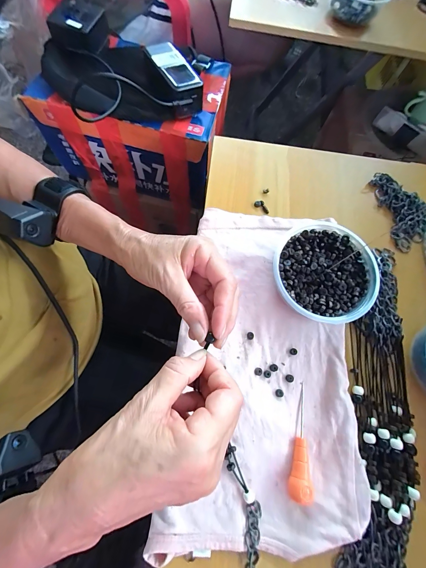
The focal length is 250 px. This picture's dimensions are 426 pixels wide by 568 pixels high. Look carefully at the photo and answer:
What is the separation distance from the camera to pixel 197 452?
142mm

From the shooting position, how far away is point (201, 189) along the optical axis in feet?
1.793

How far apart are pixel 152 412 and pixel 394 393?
0.860 ft

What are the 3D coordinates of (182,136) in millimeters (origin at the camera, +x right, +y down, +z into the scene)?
(-52, -250, 430)

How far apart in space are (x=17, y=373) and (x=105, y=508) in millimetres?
213

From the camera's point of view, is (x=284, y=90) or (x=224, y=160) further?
(x=284, y=90)

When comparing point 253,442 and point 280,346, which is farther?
point 280,346

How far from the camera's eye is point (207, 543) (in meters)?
0.222

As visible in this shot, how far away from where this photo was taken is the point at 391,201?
1.132 feet

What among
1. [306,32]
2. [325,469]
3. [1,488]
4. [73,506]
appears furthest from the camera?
[306,32]

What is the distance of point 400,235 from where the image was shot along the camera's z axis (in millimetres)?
332

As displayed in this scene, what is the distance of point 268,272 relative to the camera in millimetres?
305

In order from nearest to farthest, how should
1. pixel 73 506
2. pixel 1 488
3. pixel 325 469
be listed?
1. pixel 73 506
2. pixel 1 488
3. pixel 325 469

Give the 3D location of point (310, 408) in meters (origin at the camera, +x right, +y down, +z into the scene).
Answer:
(0.103, 0.130, 0.265)

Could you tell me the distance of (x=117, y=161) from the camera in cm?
52.6

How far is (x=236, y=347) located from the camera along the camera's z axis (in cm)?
27.6

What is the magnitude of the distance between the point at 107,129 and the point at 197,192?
202 mm

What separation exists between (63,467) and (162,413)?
6.0 cm

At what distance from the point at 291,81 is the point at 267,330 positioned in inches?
52.77

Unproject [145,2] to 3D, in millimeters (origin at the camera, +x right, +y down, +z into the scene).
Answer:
(-153, -639, 574)

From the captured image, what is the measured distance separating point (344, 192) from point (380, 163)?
7.7 cm

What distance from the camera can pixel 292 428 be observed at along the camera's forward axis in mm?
254

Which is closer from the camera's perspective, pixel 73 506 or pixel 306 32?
pixel 73 506
